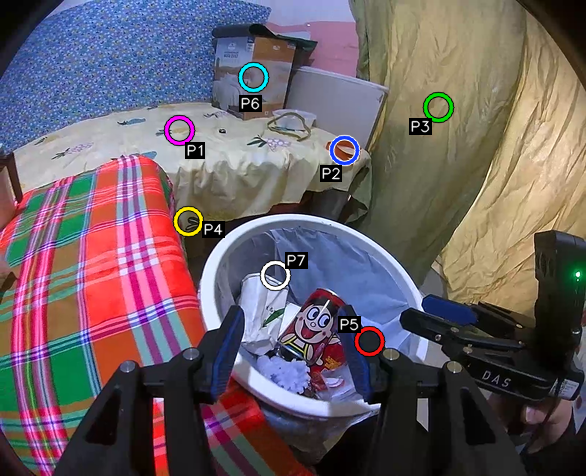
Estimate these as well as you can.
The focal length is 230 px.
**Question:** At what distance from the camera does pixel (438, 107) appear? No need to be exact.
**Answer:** 62 centimeters

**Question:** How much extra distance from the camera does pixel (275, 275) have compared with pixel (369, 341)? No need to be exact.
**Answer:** 24 centimeters

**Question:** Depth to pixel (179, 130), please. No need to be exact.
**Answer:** 72 centimeters

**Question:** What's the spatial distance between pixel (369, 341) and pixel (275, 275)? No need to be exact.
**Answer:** 25 centimeters

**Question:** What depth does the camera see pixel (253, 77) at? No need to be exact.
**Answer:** 90 centimeters

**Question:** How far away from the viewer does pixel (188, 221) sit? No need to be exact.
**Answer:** 59 centimeters

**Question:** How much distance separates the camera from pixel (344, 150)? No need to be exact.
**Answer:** 85 centimeters

